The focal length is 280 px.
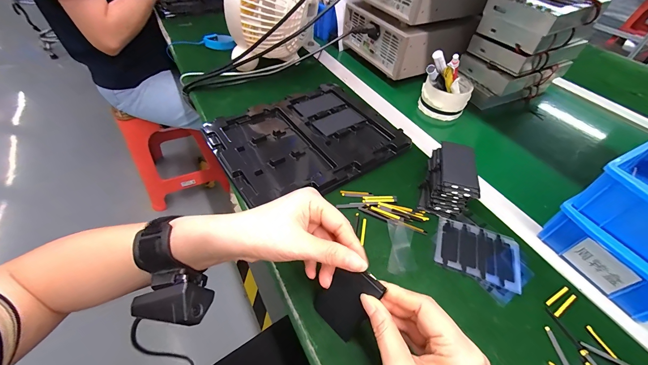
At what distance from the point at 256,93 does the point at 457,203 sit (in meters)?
0.426

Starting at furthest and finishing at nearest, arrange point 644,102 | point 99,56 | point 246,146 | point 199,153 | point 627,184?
point 199,153 > point 99,56 > point 644,102 > point 246,146 > point 627,184

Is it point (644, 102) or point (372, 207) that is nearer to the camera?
point (372, 207)

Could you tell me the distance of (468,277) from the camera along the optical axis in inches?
12.45

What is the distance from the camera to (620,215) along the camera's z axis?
0.903 feet

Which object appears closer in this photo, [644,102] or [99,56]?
[644,102]

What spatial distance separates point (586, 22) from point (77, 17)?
1.030m

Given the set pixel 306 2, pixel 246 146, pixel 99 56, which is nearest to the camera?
pixel 246 146

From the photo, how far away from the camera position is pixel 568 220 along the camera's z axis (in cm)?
32.2

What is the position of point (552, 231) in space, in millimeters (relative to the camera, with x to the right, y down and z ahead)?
(279, 59, 338)

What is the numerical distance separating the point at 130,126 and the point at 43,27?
65.73 inches

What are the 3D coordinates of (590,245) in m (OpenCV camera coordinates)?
(0.298, 0.070, 0.309)

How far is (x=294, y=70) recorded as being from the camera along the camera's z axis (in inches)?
24.02

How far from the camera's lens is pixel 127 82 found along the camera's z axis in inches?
33.00

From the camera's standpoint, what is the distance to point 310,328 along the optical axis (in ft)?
0.904

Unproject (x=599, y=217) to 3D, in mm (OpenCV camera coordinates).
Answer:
(293, 37, 293)

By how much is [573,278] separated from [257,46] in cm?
59.7

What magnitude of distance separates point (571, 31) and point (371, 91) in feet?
1.186

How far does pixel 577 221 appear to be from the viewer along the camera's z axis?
1.017 feet

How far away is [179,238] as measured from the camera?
23.3 centimetres

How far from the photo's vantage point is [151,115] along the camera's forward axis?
0.912 metres

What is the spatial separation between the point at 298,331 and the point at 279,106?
36.7cm
